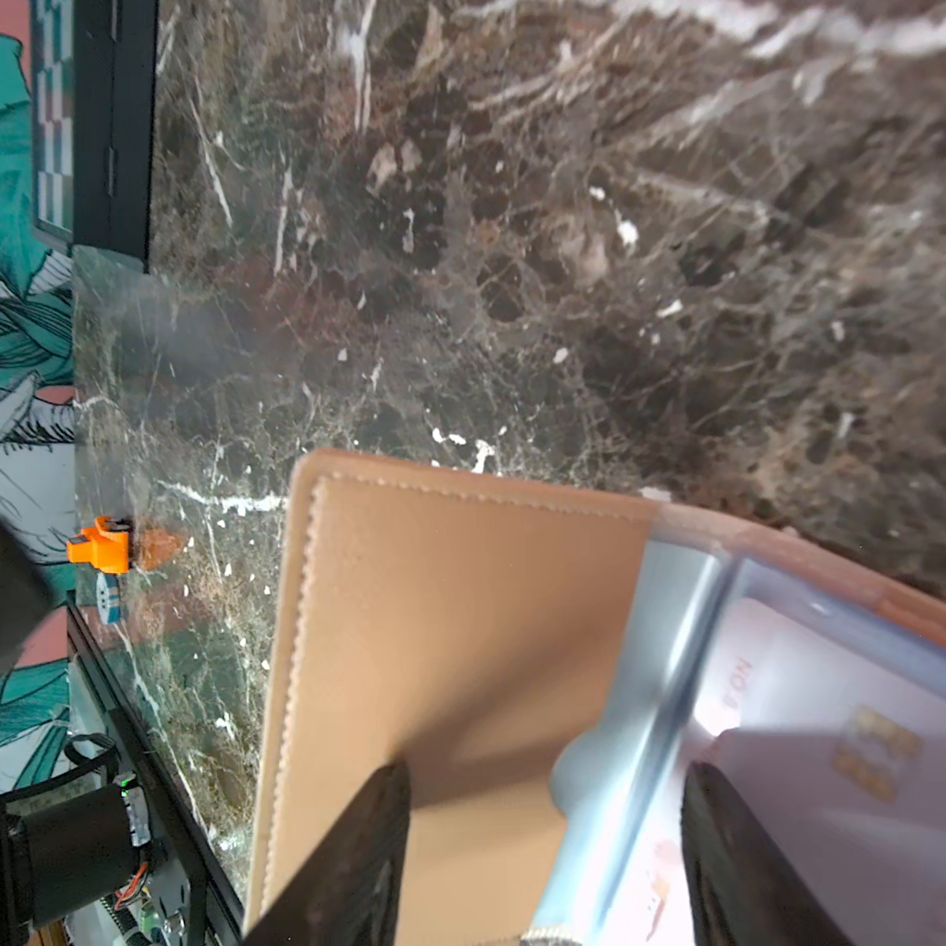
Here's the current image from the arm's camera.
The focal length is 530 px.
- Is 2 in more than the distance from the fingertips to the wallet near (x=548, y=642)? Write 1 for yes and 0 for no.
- 1
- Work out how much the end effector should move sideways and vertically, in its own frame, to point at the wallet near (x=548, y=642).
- right by 0.1 in, up by 0.9 in
